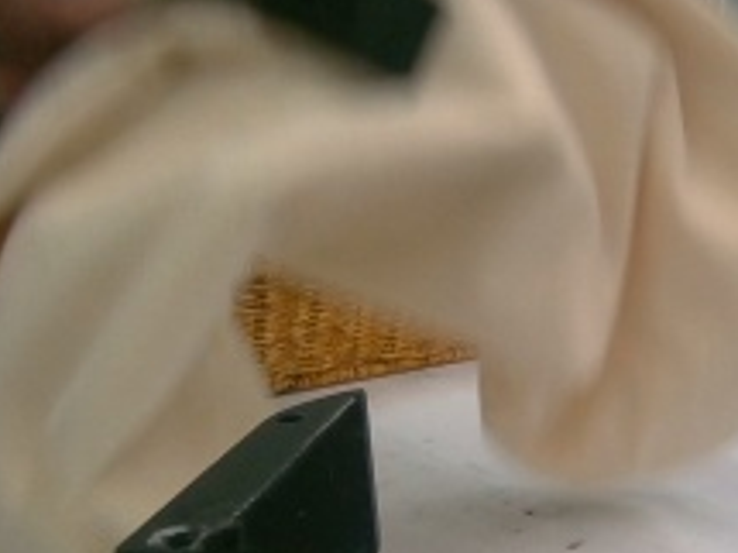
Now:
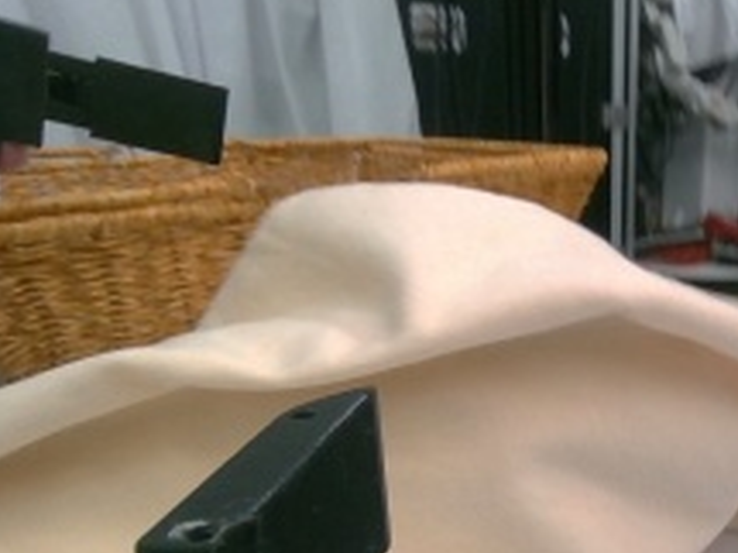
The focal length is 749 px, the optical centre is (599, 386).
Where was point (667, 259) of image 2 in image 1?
hidden
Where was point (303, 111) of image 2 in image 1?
hidden
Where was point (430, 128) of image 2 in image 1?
hidden
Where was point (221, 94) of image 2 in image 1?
moved
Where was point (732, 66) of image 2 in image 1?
hidden
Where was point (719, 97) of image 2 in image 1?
hidden
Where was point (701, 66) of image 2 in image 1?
hidden
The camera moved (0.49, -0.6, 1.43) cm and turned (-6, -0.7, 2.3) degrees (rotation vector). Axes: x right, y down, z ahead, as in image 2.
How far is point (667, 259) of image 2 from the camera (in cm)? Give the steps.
Match in image 1: hidden, so can't triangulate
Depth by eye ≈ 282.6 cm
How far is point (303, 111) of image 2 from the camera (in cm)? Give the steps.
Match in image 1: hidden, so can't triangulate
Depth by eye ≈ 170.7 cm
